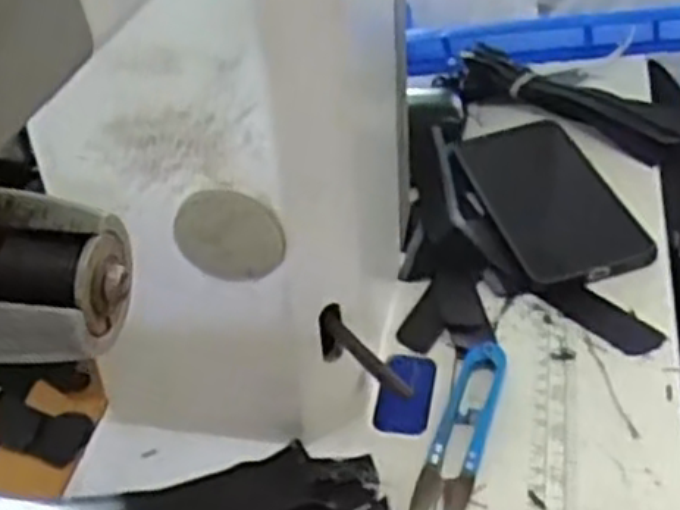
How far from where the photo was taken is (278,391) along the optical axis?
18.29 inches

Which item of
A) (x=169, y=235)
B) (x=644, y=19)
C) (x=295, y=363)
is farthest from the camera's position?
(x=644, y=19)

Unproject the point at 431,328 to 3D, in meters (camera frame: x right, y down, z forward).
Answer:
(0.051, 0.041, 0.541)

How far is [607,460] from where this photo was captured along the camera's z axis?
45.4 centimetres

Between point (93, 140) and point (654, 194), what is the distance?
0.353m

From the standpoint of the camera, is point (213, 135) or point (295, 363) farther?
point (295, 363)

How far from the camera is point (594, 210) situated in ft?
1.885

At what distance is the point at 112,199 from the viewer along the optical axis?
400mm

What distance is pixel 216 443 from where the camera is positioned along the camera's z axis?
0.486 meters

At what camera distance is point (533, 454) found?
46.3 centimetres

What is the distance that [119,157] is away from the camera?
0.387 meters

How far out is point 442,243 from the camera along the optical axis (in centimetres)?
57.7

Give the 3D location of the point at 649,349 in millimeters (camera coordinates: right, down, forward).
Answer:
(160, 48, 498)

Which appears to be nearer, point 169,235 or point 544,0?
point 169,235

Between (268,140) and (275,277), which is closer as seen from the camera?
(268,140)

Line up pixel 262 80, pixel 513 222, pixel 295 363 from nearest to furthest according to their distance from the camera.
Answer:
pixel 262 80
pixel 295 363
pixel 513 222

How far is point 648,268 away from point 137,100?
1.013 feet

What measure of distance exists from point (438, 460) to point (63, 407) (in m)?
0.200

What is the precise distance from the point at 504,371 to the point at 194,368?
16.0 cm

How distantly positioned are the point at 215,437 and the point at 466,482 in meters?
0.126

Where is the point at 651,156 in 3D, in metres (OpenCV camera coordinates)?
(0.201, -0.064, 0.615)

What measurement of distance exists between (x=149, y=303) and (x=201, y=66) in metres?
0.127

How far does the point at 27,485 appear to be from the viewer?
0.483m
